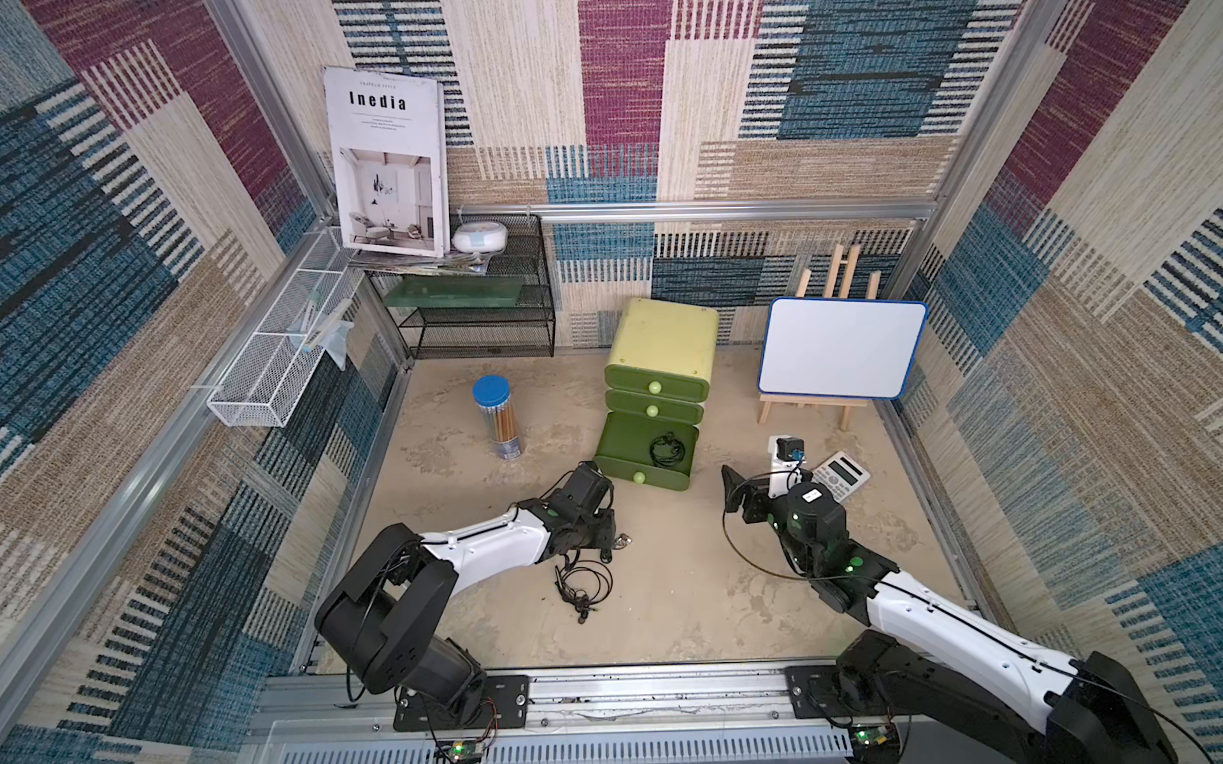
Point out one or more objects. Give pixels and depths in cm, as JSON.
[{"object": "black earphones round coil", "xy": [665, 449], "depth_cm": 103.3}, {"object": "black earphones large loop", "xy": [653, 445], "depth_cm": 103.5}, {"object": "blue-lid pencil canister", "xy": [492, 393], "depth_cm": 88.7}, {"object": "small whiteboard on easel", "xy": [818, 351], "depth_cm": 99.6}, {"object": "green three-drawer cabinet", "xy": [658, 371], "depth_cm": 88.8}, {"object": "white calculator", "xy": [843, 477], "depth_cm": 98.1}]
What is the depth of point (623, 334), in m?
0.958
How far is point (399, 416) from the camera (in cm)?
111.5
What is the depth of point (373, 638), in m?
0.439
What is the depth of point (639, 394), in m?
0.927
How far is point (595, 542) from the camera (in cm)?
81.2
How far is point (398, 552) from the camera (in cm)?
46.9
